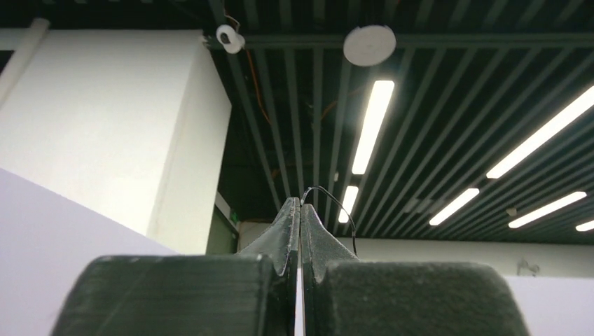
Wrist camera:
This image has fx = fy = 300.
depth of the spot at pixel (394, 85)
1.74m.
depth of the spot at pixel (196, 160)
1.41m.
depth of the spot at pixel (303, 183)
2.96m.
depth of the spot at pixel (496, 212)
3.13m.
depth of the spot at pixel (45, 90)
1.28m.
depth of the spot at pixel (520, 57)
1.54m.
